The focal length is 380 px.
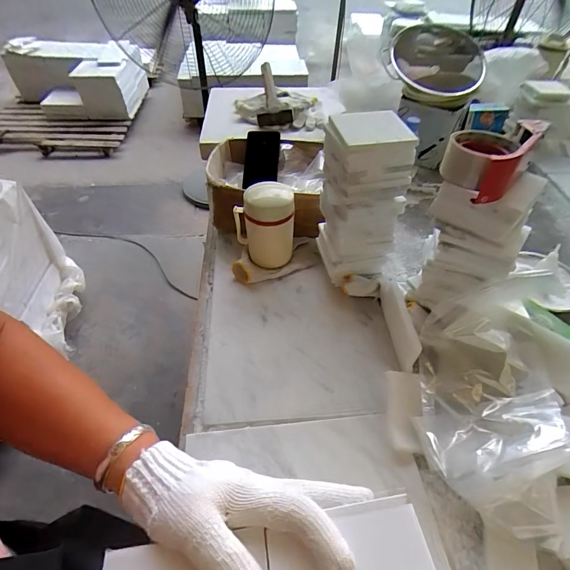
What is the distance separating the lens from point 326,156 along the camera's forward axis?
1.965ft

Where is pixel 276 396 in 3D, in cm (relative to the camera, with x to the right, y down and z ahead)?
(-1.2, 16.7, 56.5)

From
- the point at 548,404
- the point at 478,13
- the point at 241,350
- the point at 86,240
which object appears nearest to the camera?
the point at 548,404

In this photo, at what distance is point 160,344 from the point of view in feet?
5.315

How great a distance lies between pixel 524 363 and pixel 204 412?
0.475m

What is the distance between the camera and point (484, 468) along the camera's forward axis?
1.472 feet

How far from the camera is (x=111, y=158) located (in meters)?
2.297

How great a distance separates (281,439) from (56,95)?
2.653 metres

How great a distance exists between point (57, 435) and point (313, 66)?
240.2 centimetres

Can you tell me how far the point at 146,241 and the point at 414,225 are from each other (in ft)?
4.871

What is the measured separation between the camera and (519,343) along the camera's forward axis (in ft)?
1.861

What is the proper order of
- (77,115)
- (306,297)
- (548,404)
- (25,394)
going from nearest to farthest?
(25,394) < (548,404) < (306,297) < (77,115)

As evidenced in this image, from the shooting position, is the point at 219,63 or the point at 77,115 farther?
the point at 77,115

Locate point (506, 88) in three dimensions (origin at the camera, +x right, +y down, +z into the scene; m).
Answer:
(0.638, -0.568, 1.083)

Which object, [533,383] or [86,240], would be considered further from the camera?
[86,240]

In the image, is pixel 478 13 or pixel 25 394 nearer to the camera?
pixel 25 394

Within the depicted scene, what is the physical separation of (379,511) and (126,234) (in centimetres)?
196.5

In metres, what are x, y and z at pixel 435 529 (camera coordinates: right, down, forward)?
(0.180, 0.292, 0.449)

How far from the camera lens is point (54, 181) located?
2.193 m

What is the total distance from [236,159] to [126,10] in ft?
2.753

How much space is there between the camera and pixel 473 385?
1.793 ft

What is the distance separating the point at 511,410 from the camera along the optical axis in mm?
508

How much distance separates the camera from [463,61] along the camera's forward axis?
3.898 ft
